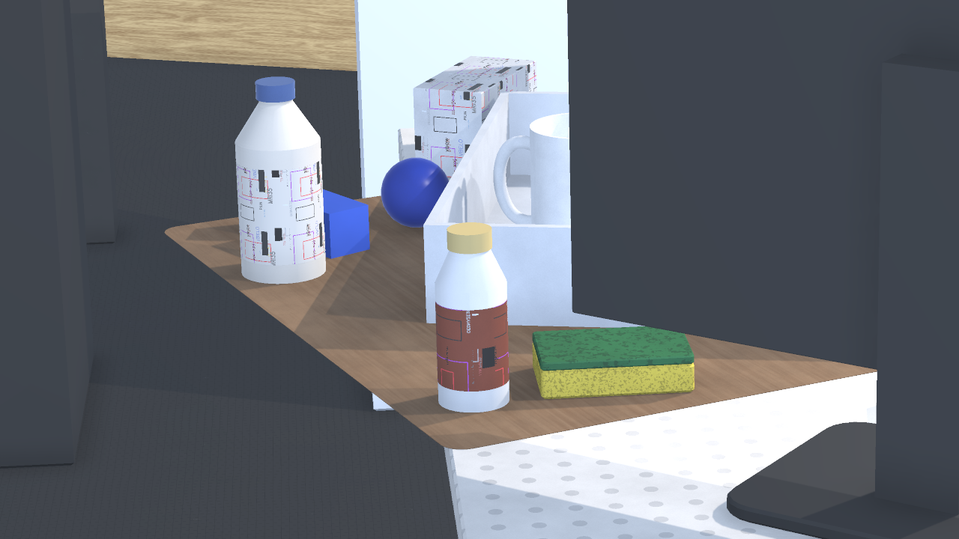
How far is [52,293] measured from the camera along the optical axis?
3.519 meters

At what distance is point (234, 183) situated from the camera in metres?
4.807

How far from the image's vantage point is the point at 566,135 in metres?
2.249

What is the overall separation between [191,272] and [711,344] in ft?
7.719

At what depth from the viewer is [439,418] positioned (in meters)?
1.933

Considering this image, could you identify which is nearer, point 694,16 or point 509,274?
point 694,16

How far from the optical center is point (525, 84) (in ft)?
8.381

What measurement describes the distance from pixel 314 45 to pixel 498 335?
366.7 centimetres

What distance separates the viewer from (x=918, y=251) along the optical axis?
169.4 cm

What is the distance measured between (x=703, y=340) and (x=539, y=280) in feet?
0.420

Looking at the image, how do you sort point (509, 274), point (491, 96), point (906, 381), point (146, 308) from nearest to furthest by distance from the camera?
1. point (906, 381)
2. point (509, 274)
3. point (491, 96)
4. point (146, 308)

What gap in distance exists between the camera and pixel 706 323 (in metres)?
1.825

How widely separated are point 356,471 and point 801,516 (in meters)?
1.849

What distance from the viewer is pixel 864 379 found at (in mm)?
1986

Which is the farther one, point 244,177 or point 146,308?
point 146,308

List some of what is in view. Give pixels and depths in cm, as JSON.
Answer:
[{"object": "ball", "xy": [412, 190], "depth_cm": 232.5}, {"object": "bottle", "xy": [471, 323], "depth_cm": 192.3}]

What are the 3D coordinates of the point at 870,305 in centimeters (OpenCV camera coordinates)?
(23.6, 2.1, 175.3)

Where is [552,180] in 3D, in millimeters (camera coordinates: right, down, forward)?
(55, -68, 2189)
